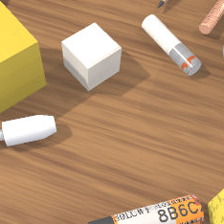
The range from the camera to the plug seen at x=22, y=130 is 17 centimeters.
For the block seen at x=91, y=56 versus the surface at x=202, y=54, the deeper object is the surface at x=202, y=54.
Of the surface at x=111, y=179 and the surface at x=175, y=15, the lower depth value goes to the surface at x=111, y=179.
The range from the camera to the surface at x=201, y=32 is 22 centimeters.
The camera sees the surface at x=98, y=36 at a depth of 19 centimeters.
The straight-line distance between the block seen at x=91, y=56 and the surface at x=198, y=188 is 9 centimeters.
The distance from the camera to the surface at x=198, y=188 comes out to 17 centimeters.
